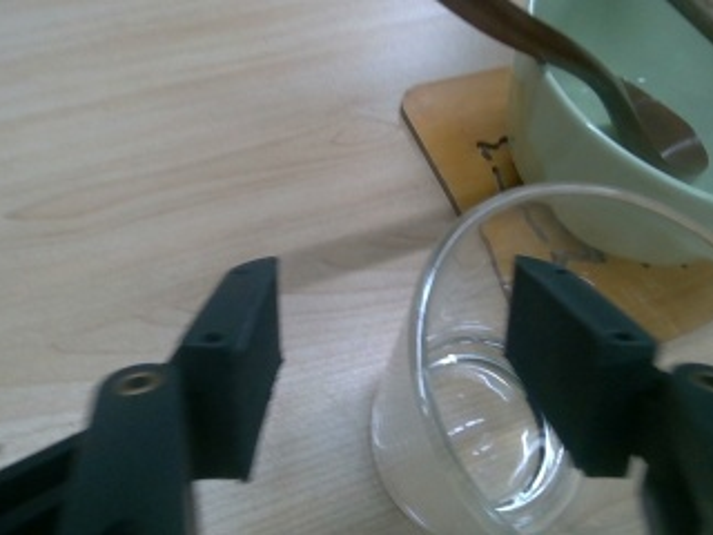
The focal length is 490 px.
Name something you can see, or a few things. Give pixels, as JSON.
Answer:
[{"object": "glass", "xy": [497, 377]}]

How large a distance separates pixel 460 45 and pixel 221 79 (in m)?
0.117

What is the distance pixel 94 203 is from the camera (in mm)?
177

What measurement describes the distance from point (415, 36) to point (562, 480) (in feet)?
0.667

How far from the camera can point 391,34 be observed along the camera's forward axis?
237 mm

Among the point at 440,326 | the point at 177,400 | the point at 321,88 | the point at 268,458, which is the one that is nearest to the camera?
the point at 177,400

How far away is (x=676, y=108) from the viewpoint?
0.205 meters

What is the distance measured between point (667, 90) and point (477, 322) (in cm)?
13.3

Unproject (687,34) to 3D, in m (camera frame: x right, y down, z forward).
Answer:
(0.130, -0.092, 0.191)

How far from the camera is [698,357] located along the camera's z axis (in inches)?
6.94

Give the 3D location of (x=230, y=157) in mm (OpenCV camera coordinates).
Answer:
(-51, -44, 193)

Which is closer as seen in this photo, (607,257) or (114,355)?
(114,355)

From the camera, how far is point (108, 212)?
0.176 metres

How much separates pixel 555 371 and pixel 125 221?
6.07 inches

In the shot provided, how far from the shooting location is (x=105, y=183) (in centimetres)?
18.2

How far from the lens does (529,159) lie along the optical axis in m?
0.164

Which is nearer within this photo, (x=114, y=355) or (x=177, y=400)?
(x=177, y=400)

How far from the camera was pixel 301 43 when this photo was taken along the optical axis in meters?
0.228
